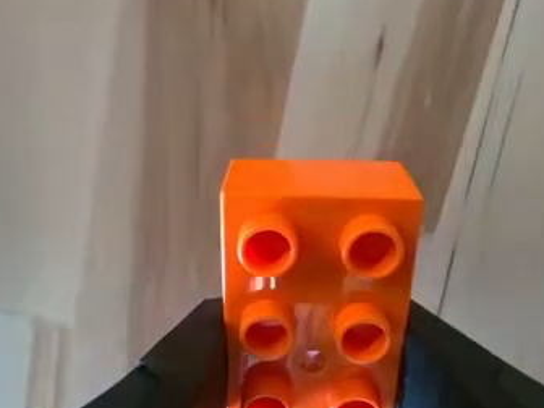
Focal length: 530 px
Between the orange block at column 314, row 344 and the spot at pixel column 436, row 114, which is further from where the shot was taken? -> the spot at pixel column 436, row 114
Camera distance of the spot at pixel column 397, row 292? Roughly is fine. Spell it out. -> eight centimetres
How much is the distance from the orange block at column 314, row 344 to the spot at pixel column 436, row 114? Roughly is fine. Spell it out. -> seven centimetres
From this vantage point, how far off is the spot at pixel column 462, row 284? Roughly is fine. Spell it out. -> fourteen centimetres
How far is the spot at pixel column 462, row 284 from the spot at pixel column 75, row 21? Roughly is fine. Spell it out. -> twelve centimetres
What is the Euclidean distance between the spot at pixel column 4, row 107 and the spot at pixel column 397, row 292? Roughly is fine. Spell it out. -> eleven centimetres
